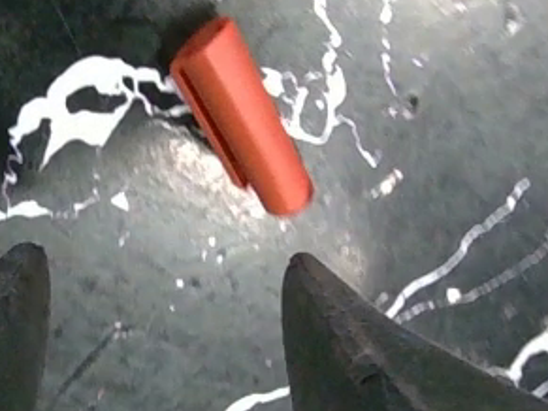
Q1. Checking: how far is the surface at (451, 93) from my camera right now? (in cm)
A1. Depth: 16.9 cm.

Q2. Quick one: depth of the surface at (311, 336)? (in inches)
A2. Somewhere near 4.5 in.

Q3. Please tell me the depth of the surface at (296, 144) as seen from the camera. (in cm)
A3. The camera is 16.7 cm from the surface at (296, 144).

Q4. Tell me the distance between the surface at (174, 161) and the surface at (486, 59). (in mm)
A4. Close to 65 mm.

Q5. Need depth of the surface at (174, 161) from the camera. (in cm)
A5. The surface at (174, 161) sits about 16.3 cm away.

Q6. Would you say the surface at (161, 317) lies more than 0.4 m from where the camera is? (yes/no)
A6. No

